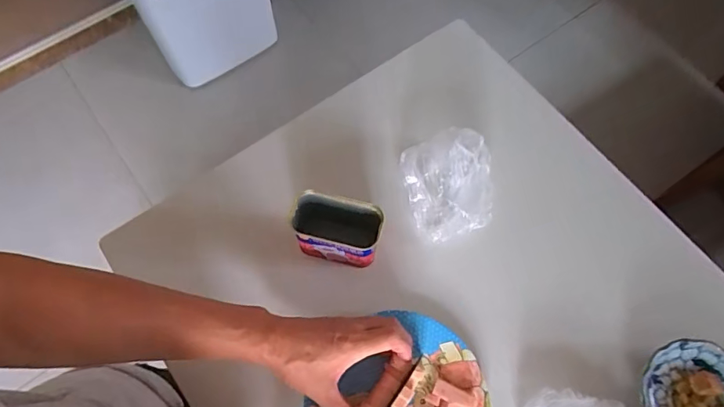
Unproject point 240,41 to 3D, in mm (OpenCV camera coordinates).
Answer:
(-375, -501, 1455)

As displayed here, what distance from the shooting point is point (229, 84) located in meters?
1.536

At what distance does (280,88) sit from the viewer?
1.615 meters

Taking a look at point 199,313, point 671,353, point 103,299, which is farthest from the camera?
point 671,353

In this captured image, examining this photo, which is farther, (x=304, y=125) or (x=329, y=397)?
(x=304, y=125)

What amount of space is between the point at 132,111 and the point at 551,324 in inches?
57.56

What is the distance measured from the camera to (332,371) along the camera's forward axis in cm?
44.7

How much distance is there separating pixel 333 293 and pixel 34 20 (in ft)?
5.437

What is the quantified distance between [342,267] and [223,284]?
14.3cm

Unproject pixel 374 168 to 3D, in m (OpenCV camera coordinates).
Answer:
(0.016, -0.044, 0.599)

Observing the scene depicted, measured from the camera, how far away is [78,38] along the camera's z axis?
157.7 cm

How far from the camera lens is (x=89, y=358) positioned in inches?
14.30

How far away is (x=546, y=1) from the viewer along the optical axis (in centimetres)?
164.2

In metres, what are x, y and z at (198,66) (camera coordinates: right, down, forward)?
(-0.512, -0.428, 1.472)

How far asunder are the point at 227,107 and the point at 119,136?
0.365 meters

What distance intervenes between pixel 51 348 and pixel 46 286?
4.7 centimetres

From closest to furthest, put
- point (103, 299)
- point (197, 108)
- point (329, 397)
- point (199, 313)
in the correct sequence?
point (103, 299) < point (199, 313) < point (329, 397) < point (197, 108)

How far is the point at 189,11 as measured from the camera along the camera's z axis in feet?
4.120

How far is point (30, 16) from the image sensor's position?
5.202ft

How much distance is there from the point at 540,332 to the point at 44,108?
62.69 inches

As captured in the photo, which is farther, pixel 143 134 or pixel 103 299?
pixel 143 134

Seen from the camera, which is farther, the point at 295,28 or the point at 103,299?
the point at 295,28

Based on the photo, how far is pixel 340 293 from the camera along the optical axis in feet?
1.827
